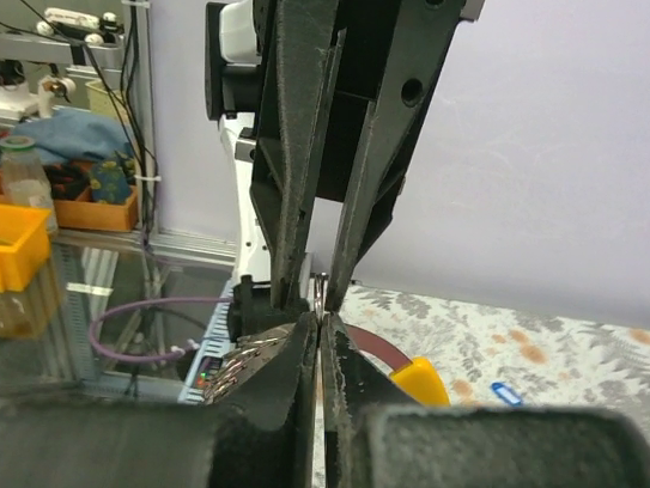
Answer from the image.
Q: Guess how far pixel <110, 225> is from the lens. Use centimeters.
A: 81
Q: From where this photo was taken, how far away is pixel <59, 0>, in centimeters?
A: 205
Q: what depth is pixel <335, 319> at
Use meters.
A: 0.14
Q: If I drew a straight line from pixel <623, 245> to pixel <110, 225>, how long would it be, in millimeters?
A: 894
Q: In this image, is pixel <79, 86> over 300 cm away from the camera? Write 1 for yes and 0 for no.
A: 0
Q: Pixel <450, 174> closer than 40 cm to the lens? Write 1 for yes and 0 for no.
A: 0
